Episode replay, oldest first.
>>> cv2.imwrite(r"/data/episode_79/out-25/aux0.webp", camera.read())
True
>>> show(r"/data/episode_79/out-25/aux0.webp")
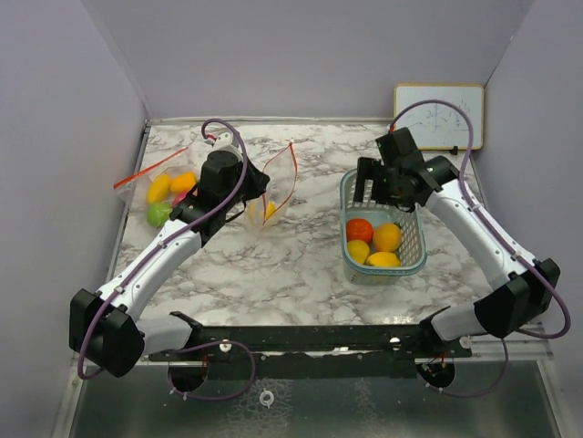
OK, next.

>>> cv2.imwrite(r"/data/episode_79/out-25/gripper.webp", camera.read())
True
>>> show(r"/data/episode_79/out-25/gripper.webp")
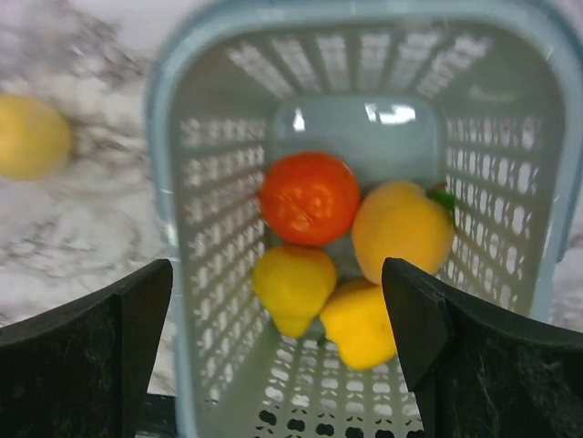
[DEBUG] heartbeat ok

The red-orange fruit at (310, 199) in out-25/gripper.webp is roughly 8 centimetres across.
